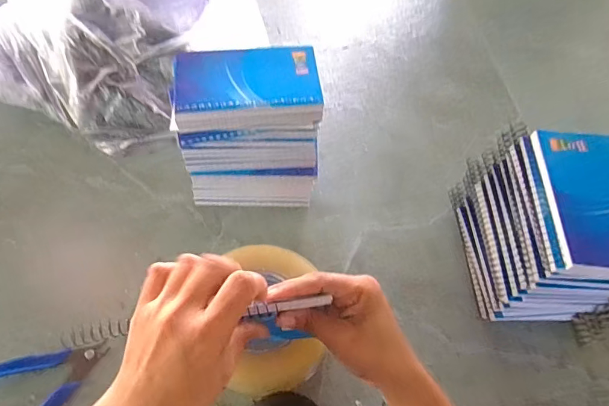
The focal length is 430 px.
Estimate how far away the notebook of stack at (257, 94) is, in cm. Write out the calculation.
Opposite edges: (172, 93), (321, 86)
Actual span ≈ 13.9 cm
Span in pixels = sqrt((321 - 172)^2 + (93 - 86)^2) = 149 px
Depth = focal length * actual span / span in pixels = 430 * 13.9 / 149 = 40.1 cm
